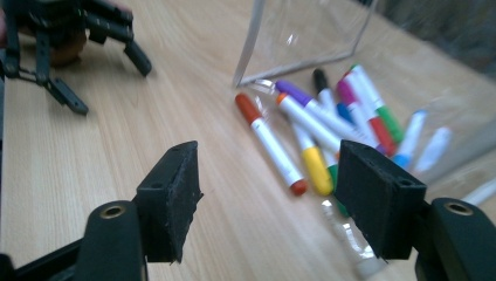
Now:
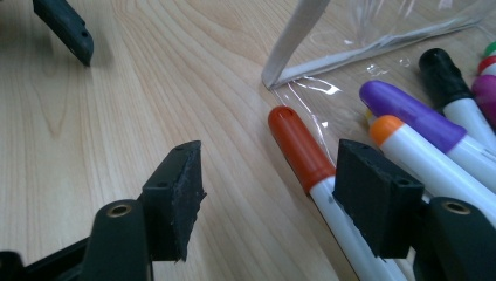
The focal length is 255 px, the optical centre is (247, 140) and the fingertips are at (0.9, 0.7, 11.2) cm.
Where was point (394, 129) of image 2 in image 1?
[284, 96]
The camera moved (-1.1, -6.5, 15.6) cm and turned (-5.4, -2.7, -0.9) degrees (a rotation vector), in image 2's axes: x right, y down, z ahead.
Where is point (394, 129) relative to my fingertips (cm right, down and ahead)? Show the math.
In image 1: (284, 96)
Lens distortion: small
Without the rotation = (284, 96) rotated by (5.4, 2.7, 0.9) degrees = (298, 71)
Parallax in x = 298 - 394 = -96 px
Pixels from centre = 298 - 247 = 51 px
Depth = (focal length · move right - pixels from centre · move ahead) / parallax = (255 · (-1.1) - 51 · 15.6) / (-96) = (-280.5 - 795.6) / (-96) = -1076.1 / (-96) = 11.2 cm
Right of the camera = (x - centre x) · depth / focal length = (394 - 247) · 11.2 / 255 = 6.5 cm
Down from the camera = (y - centre y) · depth / focal length = (129 - 140) · 11.2 / 255 = -0.5 cm
Offset = (right, down, depth) - fingertips = (6.5, -0.5, 11.2) - (0.9, 0.7, 11.2) = (5.6, -1.2, 0.0) cm
If I closed now, would that point be between the fingertips? no
